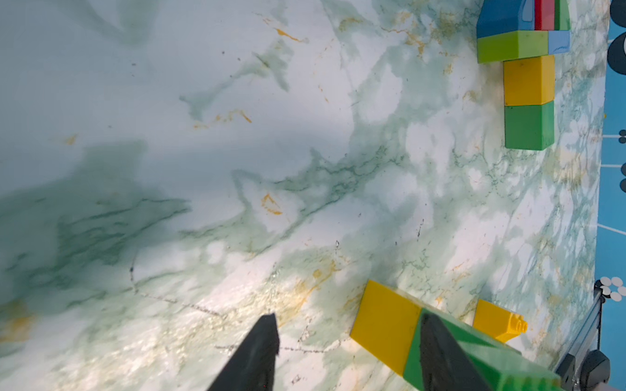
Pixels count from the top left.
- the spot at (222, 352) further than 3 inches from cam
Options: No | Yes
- Yes
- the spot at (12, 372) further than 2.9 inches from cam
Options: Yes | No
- Yes
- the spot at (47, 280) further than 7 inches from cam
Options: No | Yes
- No
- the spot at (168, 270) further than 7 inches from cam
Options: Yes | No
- No
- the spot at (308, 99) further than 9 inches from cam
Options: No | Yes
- No
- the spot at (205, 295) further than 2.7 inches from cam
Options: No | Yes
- Yes
